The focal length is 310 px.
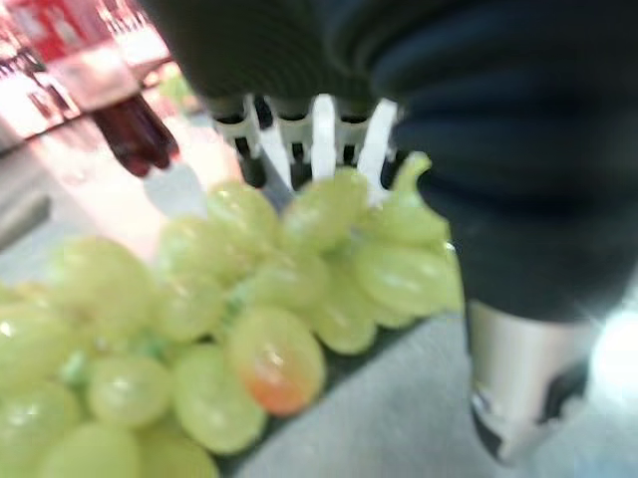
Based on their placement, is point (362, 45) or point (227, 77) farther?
point (227, 77)

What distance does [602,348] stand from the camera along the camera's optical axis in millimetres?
106

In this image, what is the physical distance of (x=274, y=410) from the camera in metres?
0.08

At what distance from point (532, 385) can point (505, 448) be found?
2.7 cm

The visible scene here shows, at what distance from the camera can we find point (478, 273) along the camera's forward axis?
0.200 feet

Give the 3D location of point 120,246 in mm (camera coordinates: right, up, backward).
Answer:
(-69, 4, -106)

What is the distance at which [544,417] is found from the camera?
0.07 m

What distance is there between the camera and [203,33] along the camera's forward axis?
66mm

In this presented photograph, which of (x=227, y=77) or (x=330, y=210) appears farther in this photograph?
(x=330, y=210)

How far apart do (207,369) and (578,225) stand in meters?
0.09

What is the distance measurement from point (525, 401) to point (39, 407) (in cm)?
12.6

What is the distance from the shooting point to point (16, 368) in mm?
84

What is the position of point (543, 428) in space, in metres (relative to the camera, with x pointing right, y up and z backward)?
(0.053, -0.042, -0.076)

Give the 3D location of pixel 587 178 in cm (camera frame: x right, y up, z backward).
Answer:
(3.8, 1.1, -4.5)

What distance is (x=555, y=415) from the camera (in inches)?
2.88

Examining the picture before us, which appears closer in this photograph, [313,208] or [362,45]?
[362,45]

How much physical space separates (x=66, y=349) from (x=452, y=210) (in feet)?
0.35

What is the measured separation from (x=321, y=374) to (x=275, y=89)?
0.08 meters

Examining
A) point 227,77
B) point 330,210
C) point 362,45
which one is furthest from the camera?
point 330,210

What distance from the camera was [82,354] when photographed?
0.09 metres

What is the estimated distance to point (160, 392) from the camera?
0.09 metres

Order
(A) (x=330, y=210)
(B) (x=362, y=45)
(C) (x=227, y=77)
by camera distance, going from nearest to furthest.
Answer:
(B) (x=362, y=45) < (C) (x=227, y=77) < (A) (x=330, y=210)

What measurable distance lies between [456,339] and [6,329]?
142 mm
